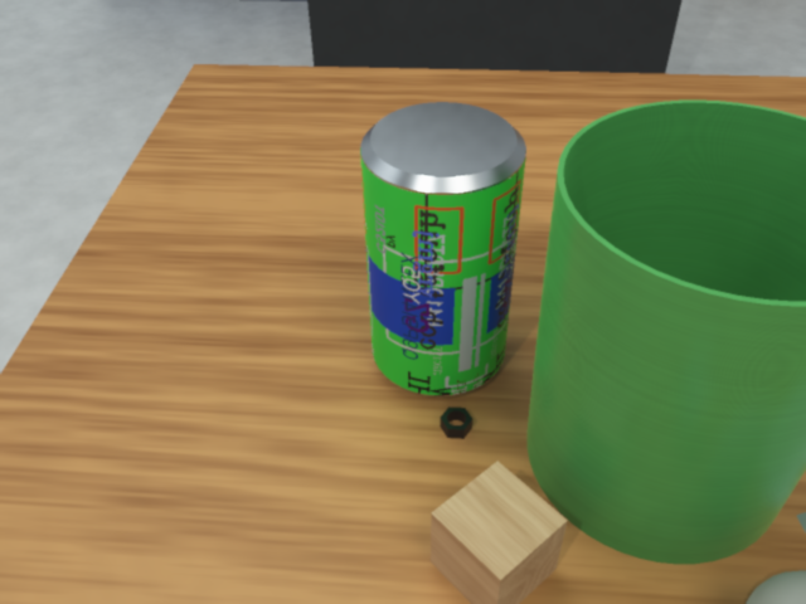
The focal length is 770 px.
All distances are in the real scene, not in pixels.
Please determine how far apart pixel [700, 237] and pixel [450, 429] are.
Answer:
About 13.5 centimetres.
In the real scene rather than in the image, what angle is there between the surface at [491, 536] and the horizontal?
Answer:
About 0°.
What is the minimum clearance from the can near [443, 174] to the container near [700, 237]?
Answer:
About 2.0 centimetres.
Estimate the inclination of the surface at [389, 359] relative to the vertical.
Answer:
About 0°.
